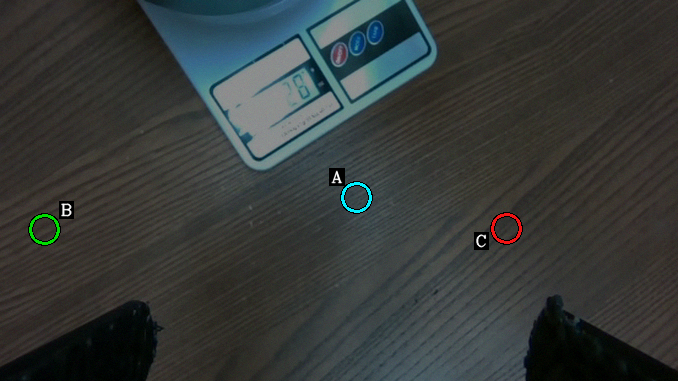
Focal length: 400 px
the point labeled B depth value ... 10.3 inches
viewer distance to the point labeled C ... 11.4 inches
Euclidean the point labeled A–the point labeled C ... 4.5 inches
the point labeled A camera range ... 11.0 inches
